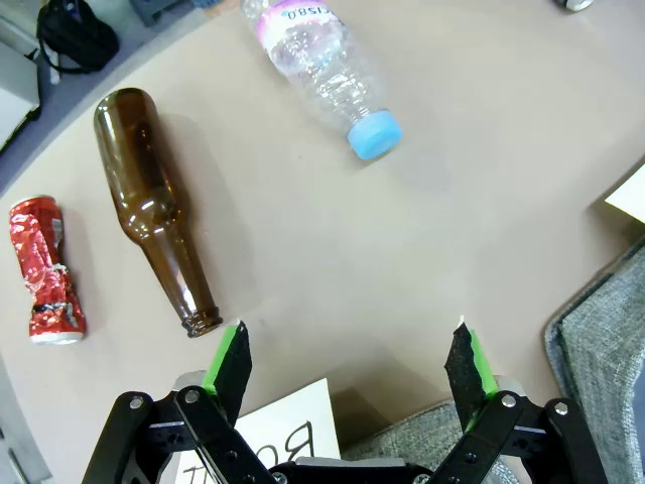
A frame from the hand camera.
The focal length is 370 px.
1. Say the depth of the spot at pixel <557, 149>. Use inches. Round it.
About 8 in.
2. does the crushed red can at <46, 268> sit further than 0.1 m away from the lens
Yes.
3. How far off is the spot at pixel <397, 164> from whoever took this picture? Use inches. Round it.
About 9 in.
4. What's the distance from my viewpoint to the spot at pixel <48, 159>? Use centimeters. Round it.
About 23 cm.
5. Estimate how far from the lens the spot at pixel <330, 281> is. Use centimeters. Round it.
About 22 cm.
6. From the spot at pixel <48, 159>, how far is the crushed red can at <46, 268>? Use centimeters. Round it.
About 9 cm.
